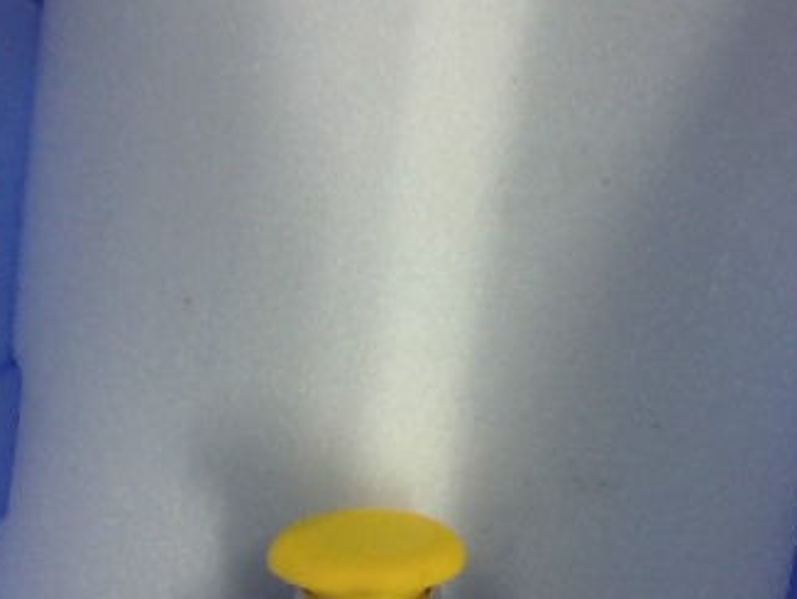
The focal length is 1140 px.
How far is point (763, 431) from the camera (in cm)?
25.0
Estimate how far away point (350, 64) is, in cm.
23.4
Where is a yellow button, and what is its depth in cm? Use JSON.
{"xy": [372, 563], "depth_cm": 22.3}
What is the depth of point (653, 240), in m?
0.243
